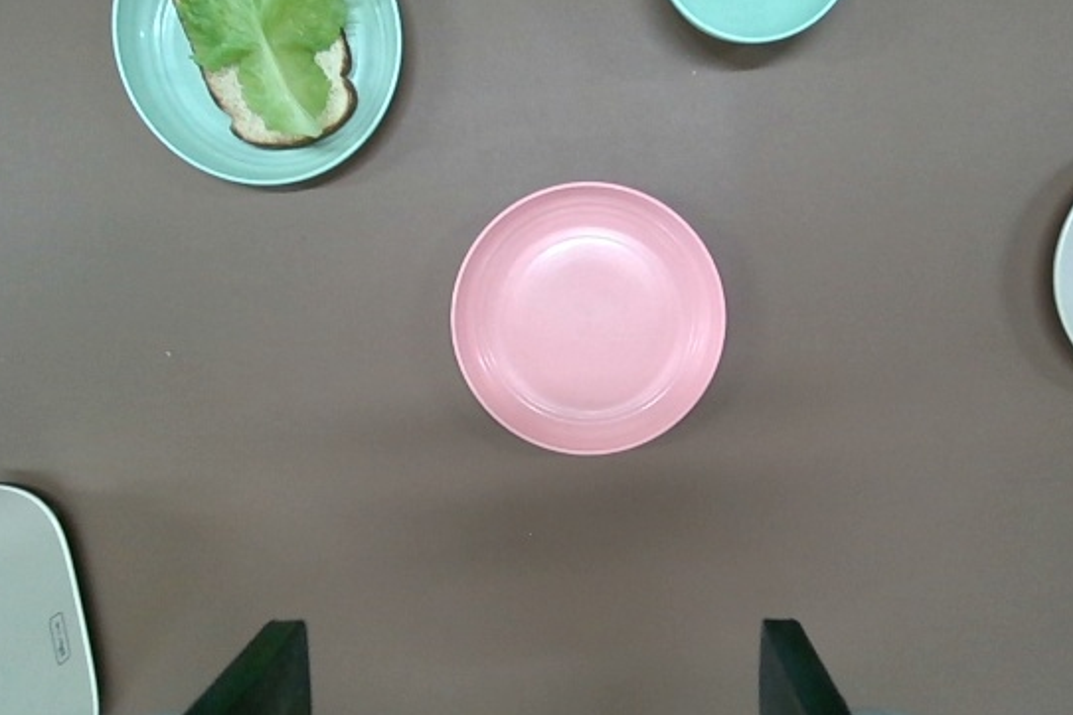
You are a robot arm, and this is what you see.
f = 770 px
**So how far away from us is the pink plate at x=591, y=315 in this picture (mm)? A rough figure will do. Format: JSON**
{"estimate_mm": 569}

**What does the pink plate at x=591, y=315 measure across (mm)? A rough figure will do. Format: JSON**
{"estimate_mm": 197}

